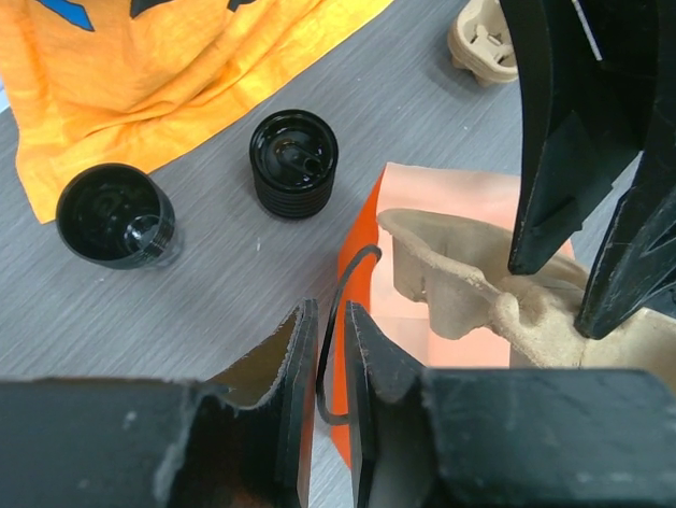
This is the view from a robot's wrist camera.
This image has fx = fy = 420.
Q: How far is the spot at (628, 329) from me, looking through this camera, in cm? Just the number.
A: 16.7
Q: Need the farther of the spot at (311, 205) and the spot at (635, 45) from the camera.
A: spot at (311, 205)
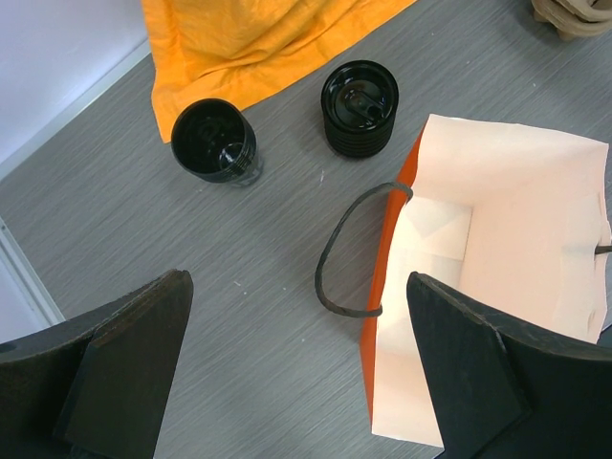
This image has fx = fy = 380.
Q: How far is the spot at (577, 272) from me, looking through this camera, in cm? Just the number.
A: 23.6
Q: Need the farther of the spot at (113, 368) and the spot at (86, 203) from the camera.
A: spot at (86, 203)
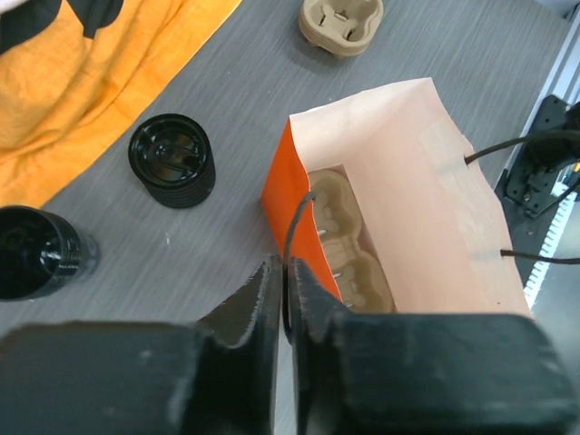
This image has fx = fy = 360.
Q: How far is the spot at (558, 189) from me, looking through this camera, in cm? Just the number.
A: 56.3
Q: Need the farther of the spot at (93, 28) and the spot at (127, 189) from the camera.
A: spot at (127, 189)
